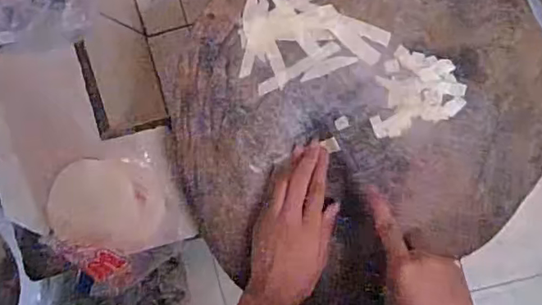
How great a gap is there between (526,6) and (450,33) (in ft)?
0.254

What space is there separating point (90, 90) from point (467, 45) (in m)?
0.404

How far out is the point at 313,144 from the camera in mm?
535

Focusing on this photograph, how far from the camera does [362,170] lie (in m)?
0.530

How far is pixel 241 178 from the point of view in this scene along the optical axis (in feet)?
1.800

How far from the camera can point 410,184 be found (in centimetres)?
52.6

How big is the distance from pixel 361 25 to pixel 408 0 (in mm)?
54

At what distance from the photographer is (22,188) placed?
0.613m

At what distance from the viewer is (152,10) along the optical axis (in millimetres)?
899

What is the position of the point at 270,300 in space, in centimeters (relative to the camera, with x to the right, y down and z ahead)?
(-0.1, 13.3, 50.4)

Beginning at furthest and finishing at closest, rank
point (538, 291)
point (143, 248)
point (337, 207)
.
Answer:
point (538, 291) → point (143, 248) → point (337, 207)

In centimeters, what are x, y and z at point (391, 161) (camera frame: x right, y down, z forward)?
(11.7, 0.8, 52.8)

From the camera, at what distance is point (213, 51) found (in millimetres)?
545

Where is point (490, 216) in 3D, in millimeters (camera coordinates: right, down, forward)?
(209, 61, 521)

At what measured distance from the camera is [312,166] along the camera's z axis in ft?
1.693

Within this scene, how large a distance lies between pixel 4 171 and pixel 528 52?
0.569 meters

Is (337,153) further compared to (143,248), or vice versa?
(143,248)

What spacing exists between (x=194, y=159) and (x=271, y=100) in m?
0.097

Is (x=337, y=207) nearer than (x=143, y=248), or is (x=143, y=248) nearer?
(x=337, y=207)

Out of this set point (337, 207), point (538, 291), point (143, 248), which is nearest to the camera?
point (337, 207)

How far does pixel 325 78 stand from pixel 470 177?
169mm

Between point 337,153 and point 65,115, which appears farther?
point 65,115

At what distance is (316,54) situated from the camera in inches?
21.00
